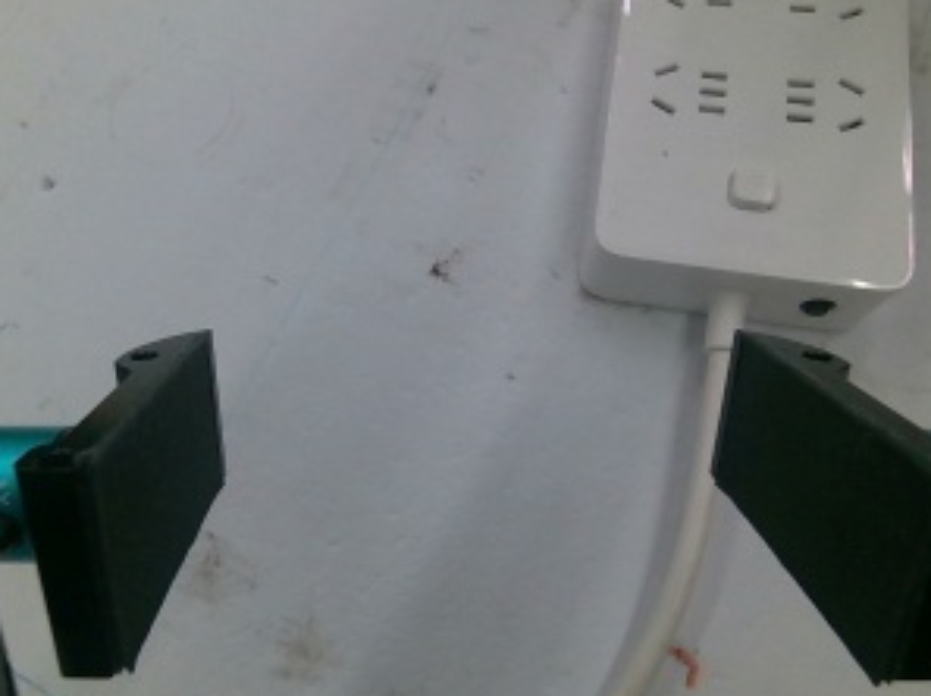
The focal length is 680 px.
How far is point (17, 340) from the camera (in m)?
0.24
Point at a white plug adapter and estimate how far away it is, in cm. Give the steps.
Pixel: (757, 158)
Edge pixels: (603, 158), (910, 158)
Size in the image = 910 - 603 = 307 px
Real size ≈ 8.7 cm
Depth = focal length · real size / size in the image = 680 · 8.7 / 307 = 19.3 cm
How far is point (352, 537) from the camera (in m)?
0.20
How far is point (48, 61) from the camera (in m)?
0.28
